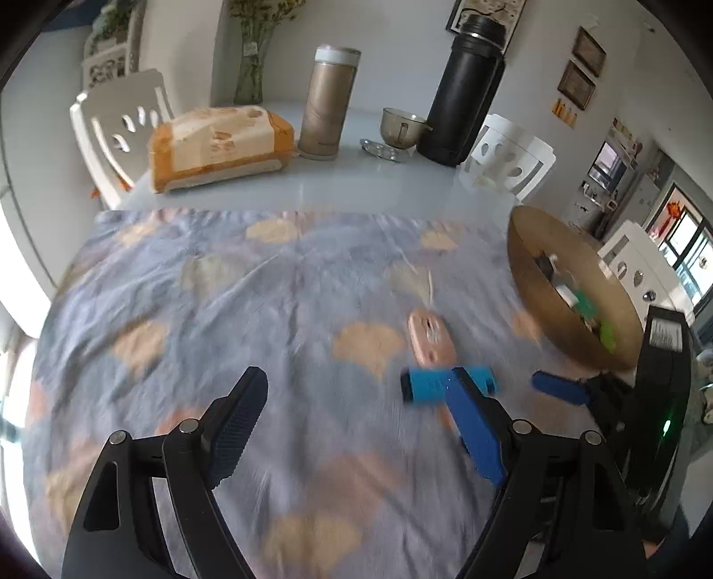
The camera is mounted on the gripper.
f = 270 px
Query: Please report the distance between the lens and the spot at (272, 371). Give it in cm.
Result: 17cm
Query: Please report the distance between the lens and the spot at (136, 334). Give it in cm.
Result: 16cm
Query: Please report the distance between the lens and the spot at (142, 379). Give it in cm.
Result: 14cm
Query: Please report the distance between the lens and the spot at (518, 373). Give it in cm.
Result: 22cm
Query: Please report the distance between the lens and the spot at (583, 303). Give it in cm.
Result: 27cm
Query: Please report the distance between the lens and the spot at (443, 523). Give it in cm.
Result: 12cm
